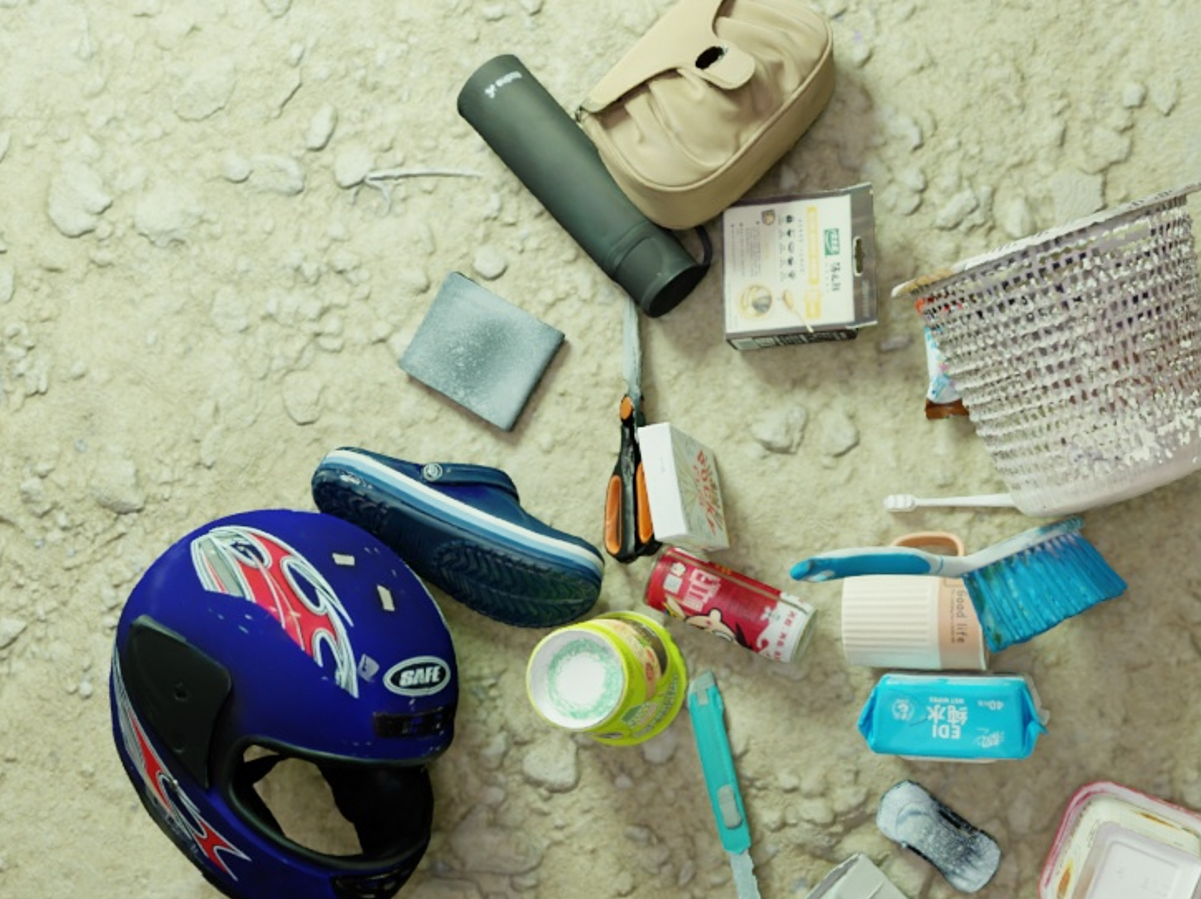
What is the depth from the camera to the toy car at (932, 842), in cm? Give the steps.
Opposite edges: (882, 797), (993, 876)
True span across the line of sight ≈ 10.6 cm
Span in pixels = √((993 - 882)² + (876 - 797)²) = 136 px
Focal length ≈ 1520 px
Distance from the camera = focal length × true span / span in pixels = 1520 × 10.6 / 136 = 118.5 cm
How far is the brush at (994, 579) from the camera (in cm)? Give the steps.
Opposite edges: (794, 579), (1085, 539)
True span across the line of sight ≈ 20.7 cm
Span in pixels = √((1085 - 794)² + (579 - 539)²) = 294 px
Distance from the camera = focal length × true span / span in pixels = 1520 × 20.7 / 294 = 107.0 cm
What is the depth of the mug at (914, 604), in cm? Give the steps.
Opposite edges: (840, 624), (981, 625)
True span across the line of sight ≈ 10.9 cm
Span in pixels = √((981 - 840)² + (625 - 624)²) = 141 px
Distance from the camera = focal length × true span / span in pixels = 1520 × 10.9 / 141 = 117.5 cm
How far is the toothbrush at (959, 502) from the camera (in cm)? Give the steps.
Opposite edges: (882, 505), (1017, 503)
True span across the line of sight ≈ 10.6 cm
Span in pixels = √((1017 - 882)² + (505 - 503)²) = 135 px
Distance from the camera = focal length × true span / span in pixels = 1520 × 10.6 / 135 = 119.3 cm
